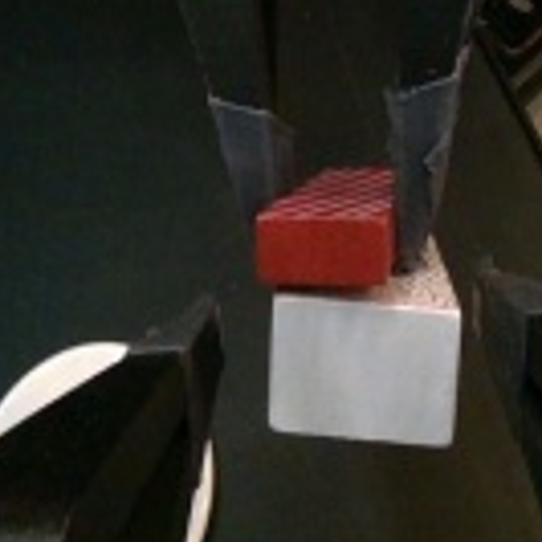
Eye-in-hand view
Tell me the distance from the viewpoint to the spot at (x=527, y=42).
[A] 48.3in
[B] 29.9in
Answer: B
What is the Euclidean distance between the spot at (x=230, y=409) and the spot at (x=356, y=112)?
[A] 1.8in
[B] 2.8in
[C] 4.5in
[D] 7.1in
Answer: D
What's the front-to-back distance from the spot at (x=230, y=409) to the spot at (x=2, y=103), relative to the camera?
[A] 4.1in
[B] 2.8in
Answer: B
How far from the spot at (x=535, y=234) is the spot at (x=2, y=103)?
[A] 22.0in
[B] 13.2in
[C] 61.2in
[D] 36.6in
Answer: B
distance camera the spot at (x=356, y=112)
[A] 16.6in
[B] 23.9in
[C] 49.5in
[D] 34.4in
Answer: A
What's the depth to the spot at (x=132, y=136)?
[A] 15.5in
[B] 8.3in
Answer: A
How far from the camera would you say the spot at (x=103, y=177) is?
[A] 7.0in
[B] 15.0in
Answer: B
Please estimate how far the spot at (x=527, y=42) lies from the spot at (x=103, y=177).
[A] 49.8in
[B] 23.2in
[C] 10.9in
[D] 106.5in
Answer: B
